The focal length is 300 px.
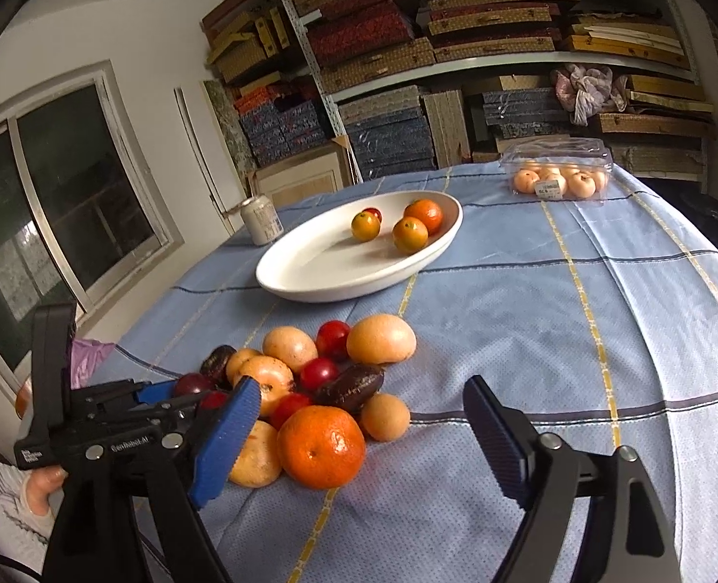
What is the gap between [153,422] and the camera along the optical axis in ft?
0.479

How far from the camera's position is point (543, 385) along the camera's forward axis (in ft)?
0.507

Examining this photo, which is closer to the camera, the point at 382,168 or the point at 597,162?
the point at 597,162

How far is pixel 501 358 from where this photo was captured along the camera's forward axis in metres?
0.185

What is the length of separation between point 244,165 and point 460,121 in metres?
1.247

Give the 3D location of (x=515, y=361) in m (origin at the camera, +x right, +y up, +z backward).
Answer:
(0.105, -0.046, -0.178)

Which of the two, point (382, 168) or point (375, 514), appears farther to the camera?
point (382, 168)

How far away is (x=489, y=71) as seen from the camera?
1.007 metres

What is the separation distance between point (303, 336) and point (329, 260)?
0.178 m

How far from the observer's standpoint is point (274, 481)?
0.518 ft

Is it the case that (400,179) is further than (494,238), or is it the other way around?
(400,179)

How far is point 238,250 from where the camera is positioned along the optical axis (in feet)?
1.957

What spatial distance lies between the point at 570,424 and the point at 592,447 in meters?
0.021

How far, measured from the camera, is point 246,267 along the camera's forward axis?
1.606 ft

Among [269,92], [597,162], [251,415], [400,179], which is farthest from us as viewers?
[269,92]

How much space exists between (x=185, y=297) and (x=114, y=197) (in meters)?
1.186

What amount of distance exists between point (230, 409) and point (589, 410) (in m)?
0.184

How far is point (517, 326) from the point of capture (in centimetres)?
20.2

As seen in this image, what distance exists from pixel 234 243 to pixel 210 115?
1299 millimetres

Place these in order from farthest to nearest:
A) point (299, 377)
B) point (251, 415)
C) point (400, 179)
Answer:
point (400, 179) > point (299, 377) > point (251, 415)

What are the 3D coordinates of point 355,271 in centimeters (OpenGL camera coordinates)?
(-0.4, 2.2, -33.7)

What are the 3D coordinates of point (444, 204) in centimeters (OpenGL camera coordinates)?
(10.7, 11.0, -35.8)

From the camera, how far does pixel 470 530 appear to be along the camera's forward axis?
10.3 cm
